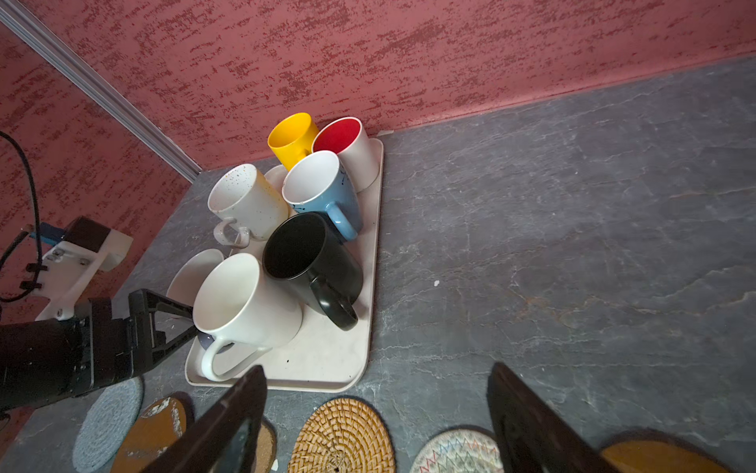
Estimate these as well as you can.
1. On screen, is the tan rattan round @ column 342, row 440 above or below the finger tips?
Below.
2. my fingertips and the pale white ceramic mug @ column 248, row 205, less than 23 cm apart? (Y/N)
N.
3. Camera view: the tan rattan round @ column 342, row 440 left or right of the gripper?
Left.
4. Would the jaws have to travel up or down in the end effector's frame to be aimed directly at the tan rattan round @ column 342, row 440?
Down.
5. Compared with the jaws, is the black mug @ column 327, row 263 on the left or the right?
Left.
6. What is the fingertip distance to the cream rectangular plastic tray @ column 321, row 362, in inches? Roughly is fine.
9 in.
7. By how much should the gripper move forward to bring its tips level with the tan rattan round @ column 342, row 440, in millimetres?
79 mm.
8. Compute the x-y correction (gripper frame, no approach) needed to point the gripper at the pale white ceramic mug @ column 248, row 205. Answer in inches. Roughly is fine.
7 in left / 2 in down.
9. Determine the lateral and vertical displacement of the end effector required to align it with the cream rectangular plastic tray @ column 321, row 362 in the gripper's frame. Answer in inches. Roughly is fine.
2 in left / 7 in down.
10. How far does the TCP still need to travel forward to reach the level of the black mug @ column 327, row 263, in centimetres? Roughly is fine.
17 cm.
